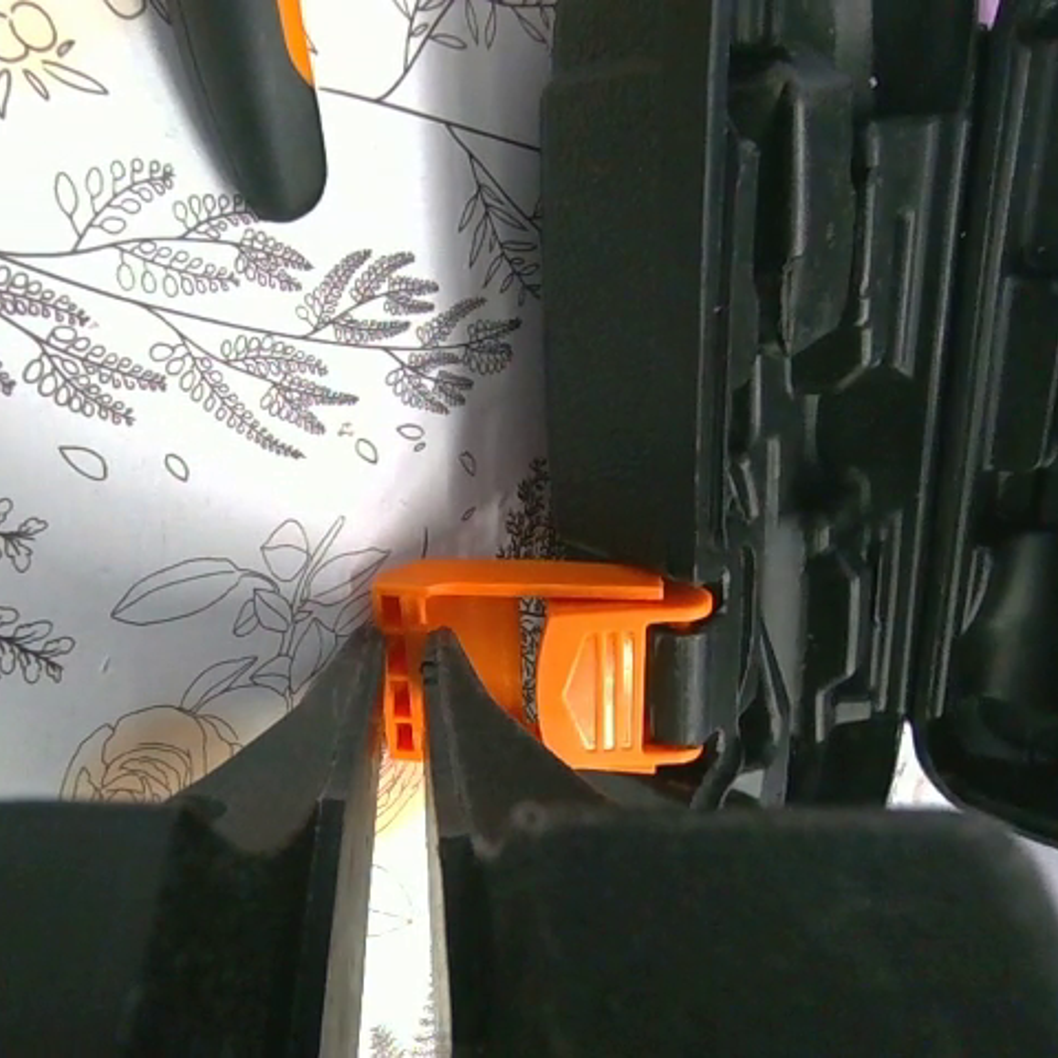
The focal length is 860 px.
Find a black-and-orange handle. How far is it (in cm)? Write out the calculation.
Location: (243, 45)
Edges: (205, 116), (313, 93)
Span in the image = sqrt((313 - 205)^2 + (116 - 93)^2) = 110 px
True span ≈ 1.4 cm
Distance from the camera = focal length * true span / span in the image = 860 * 1.4 / 110 = 10.9 cm
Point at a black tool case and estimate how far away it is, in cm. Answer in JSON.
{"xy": [737, 329], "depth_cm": 12.7}
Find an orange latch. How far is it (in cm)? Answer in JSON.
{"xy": [600, 607], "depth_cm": 13.4}
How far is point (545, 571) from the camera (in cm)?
13.7
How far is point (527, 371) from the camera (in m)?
0.166
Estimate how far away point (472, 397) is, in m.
0.157
